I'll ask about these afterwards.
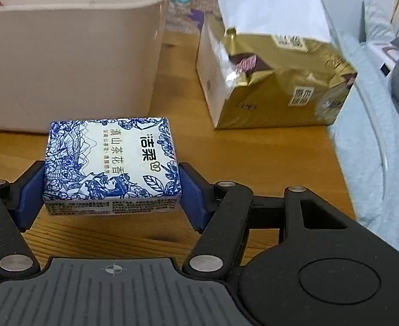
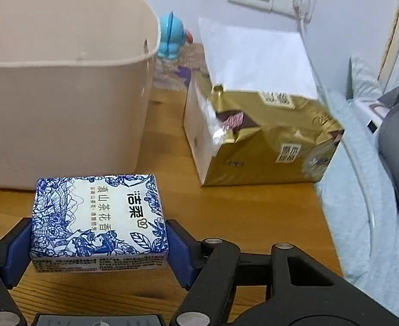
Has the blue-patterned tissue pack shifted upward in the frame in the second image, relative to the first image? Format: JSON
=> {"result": "no"}
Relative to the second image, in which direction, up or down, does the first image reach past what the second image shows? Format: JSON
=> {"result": "down"}
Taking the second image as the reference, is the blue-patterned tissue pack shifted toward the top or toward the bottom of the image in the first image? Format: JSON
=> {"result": "toward the top"}
